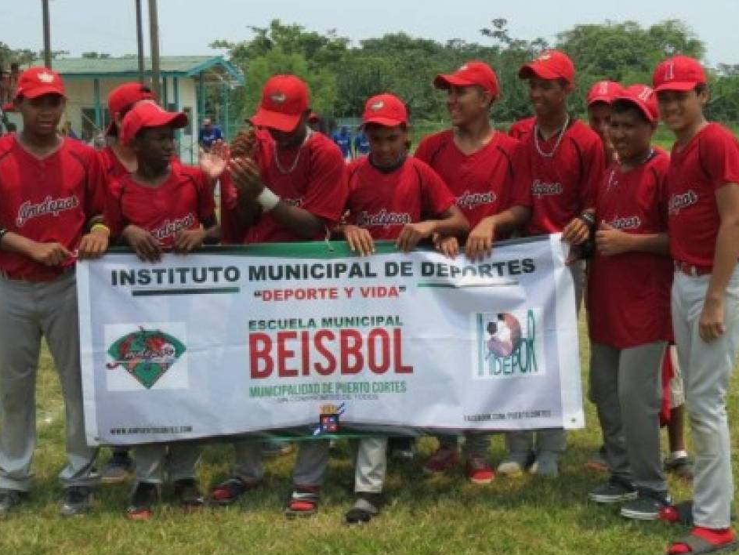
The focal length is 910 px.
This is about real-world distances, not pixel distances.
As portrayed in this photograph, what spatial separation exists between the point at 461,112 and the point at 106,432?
8.08 ft

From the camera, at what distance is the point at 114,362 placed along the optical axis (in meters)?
4.64

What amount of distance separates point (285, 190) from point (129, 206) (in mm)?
786

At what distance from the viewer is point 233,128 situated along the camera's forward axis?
48510 millimetres

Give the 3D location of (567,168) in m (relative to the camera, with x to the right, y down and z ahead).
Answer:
(1.05, -0.58, 4.80)

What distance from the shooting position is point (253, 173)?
14.2ft

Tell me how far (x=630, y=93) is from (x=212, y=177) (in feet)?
6.92

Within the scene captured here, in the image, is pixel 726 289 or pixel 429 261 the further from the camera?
pixel 429 261

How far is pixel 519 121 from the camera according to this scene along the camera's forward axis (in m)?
5.63

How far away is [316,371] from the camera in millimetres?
4691

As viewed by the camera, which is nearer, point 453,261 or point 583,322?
point 453,261

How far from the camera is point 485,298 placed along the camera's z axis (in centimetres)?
473

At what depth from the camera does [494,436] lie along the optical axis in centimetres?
570

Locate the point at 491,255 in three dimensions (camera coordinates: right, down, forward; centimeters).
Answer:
(63, -11, 469)

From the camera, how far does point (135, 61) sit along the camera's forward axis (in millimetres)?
37693

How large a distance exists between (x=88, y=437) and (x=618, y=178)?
9.61 feet

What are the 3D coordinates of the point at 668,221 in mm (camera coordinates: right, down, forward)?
(1384, -260, 4212)

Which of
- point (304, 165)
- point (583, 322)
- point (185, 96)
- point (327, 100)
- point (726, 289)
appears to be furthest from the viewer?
point (327, 100)

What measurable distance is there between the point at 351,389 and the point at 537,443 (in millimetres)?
1247

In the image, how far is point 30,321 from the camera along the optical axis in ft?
15.1

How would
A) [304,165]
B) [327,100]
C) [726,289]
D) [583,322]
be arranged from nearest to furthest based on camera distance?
[726,289] → [304,165] → [583,322] → [327,100]

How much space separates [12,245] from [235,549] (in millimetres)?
1755

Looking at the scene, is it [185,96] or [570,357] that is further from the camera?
[185,96]
